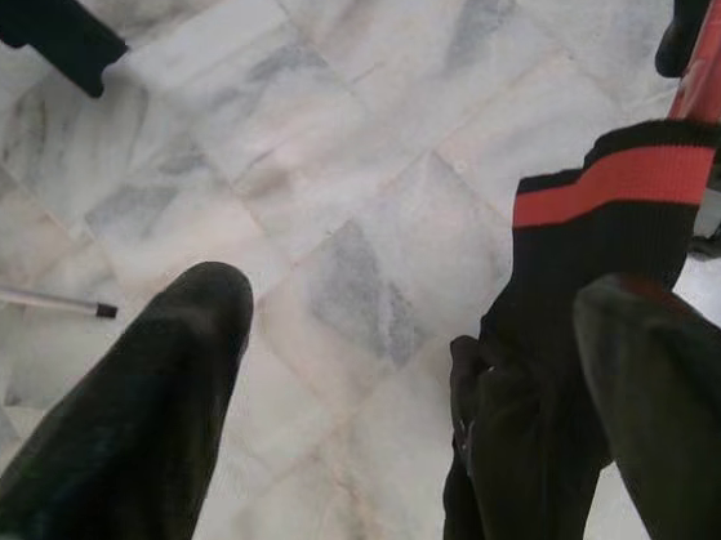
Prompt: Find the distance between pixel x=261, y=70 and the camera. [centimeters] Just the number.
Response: 94.7

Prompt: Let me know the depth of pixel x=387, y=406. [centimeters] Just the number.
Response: 80.9

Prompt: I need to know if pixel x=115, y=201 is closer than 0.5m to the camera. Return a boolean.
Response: false

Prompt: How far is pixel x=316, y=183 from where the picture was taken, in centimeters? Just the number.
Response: 89.4

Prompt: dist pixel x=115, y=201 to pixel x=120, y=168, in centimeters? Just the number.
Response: 6.5

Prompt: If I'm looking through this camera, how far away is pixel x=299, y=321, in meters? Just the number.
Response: 0.862

